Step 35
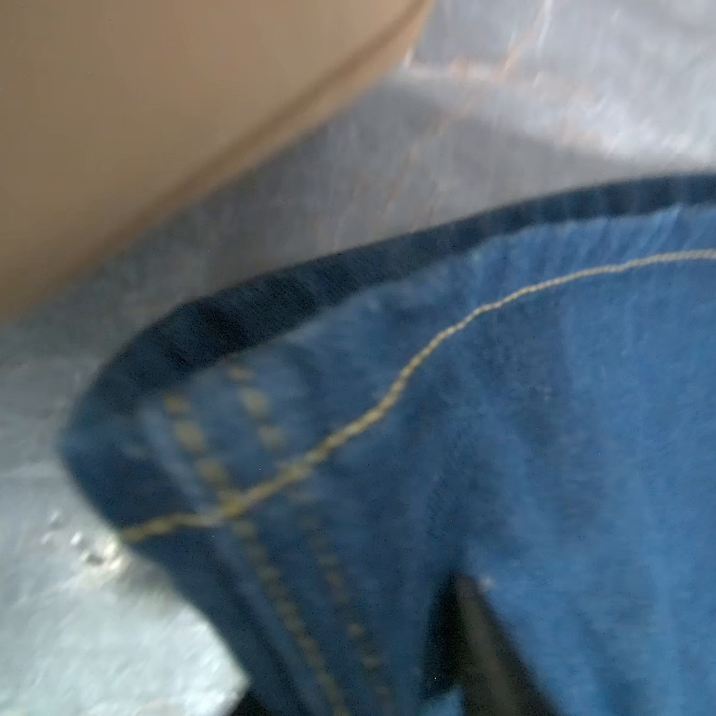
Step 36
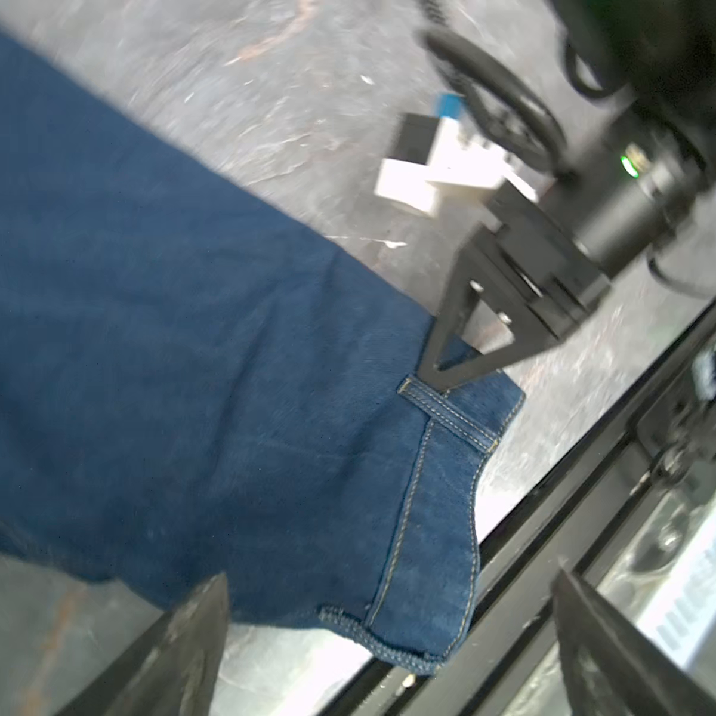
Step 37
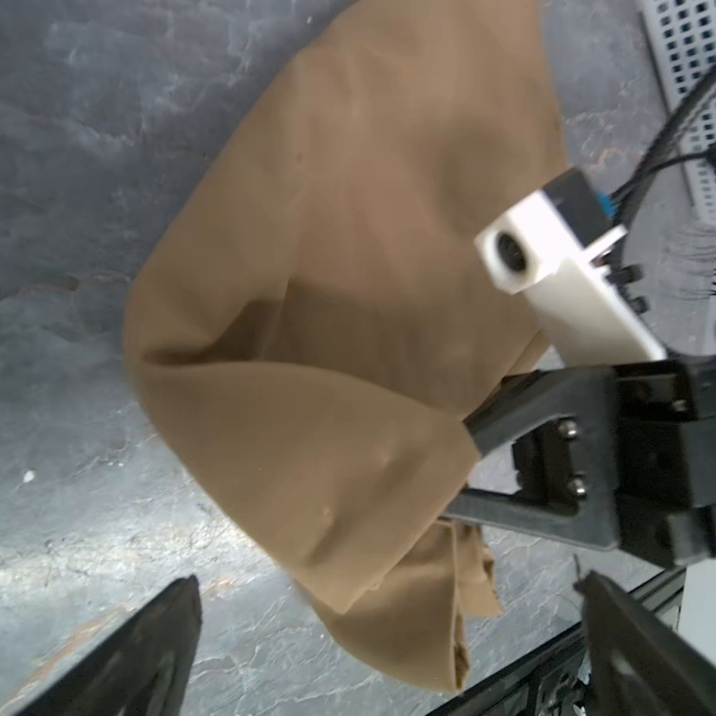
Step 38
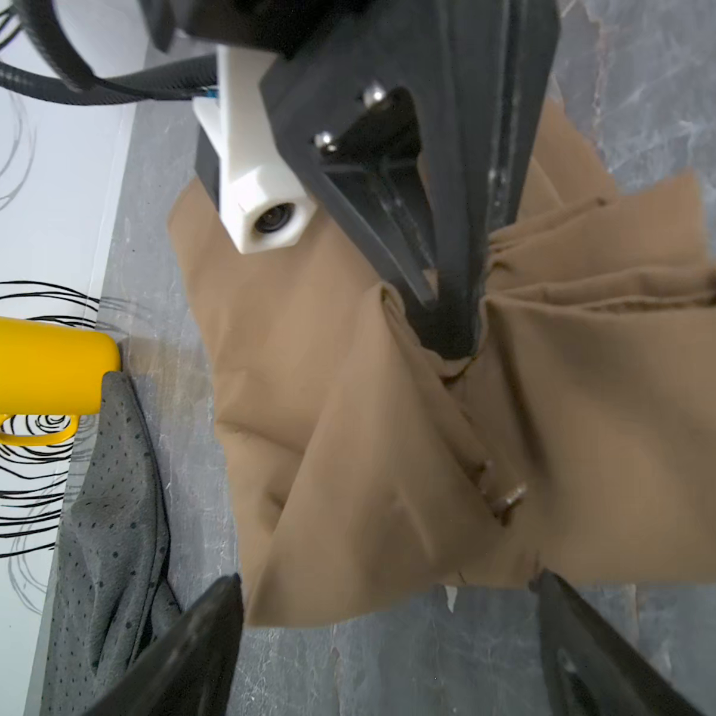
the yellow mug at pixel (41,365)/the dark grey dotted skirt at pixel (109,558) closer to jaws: dark grey dotted skirt
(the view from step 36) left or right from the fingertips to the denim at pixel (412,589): right
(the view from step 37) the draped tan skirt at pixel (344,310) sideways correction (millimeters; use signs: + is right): -20
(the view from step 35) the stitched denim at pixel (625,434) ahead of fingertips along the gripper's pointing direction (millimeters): 32
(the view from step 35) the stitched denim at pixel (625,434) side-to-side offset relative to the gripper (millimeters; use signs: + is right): +69
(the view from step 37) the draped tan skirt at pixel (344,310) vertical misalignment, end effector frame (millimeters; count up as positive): +22
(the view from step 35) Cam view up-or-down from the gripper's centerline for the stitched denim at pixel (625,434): up
